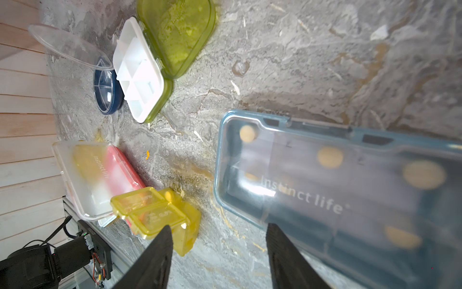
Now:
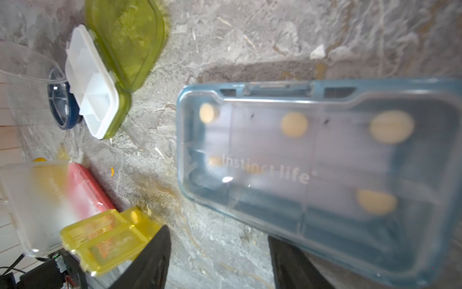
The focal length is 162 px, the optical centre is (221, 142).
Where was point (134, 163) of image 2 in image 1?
[171, 146]
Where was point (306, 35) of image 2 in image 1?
[367, 16]
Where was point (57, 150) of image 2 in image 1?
[94, 135]
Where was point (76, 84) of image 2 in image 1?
[123, 71]
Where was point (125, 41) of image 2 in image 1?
[172, 31]
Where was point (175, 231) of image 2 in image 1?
[208, 211]
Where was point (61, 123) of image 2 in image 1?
[104, 109]
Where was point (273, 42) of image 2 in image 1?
[330, 24]
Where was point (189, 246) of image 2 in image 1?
[222, 226]
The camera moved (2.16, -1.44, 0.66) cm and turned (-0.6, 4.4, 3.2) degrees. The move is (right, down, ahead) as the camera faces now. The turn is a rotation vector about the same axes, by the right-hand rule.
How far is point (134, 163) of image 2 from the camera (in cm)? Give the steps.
Same point in image 1: (171, 146)
Lens distortion: small
Without the rotation = (171, 146) rotated by (0.6, -4.4, -3.2) degrees = (157, 148)
Parallax in x = 157 - 134 = 23 px
Pixels from centre = 157 - 221 = -64 px
Depth = (focal length × move right - pixels from centre × move ahead) / parallax = (162 × 2.16 - (-64) × 0.66) / 23 = (349.92 - (-42.24)) / 23 = 392.16 / 23 = 17.1 cm
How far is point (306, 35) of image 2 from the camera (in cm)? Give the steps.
Same point in image 1: (367, 16)
Lens distortion: small, but non-square pixels can throw off triangulation
Estimated depth ≈ 7.7 cm
